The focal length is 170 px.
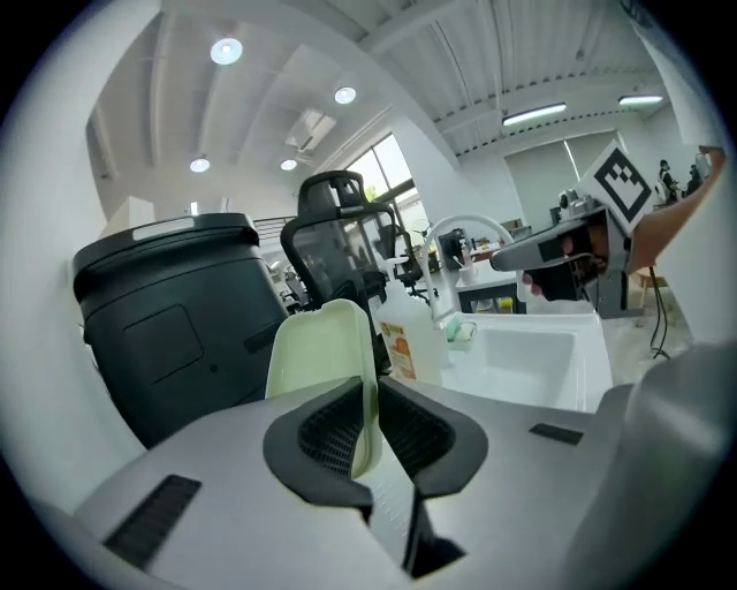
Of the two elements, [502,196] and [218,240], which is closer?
[218,240]

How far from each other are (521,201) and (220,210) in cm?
834.0

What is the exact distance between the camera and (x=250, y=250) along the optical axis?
43.7 cm

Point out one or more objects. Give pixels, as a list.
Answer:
- dish (323, 353)

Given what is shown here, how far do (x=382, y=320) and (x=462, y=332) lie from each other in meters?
0.318

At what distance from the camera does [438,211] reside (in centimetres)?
429.7

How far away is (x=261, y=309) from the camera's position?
42.7cm

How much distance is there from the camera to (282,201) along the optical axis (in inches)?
216.46

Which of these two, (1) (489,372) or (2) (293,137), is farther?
(2) (293,137)

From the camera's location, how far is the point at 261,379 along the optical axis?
376 millimetres

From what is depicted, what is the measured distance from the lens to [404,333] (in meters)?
0.301

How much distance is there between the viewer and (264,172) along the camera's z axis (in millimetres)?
4792

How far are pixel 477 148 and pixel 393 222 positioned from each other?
15.923ft

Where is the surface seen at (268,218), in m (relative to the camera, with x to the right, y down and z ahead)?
(-3.456, -2.562, 5.229)

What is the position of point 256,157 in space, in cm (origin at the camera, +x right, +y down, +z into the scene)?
(-361.8, -433.3, 412.8)

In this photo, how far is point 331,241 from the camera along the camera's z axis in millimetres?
635

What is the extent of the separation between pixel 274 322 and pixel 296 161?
6966mm
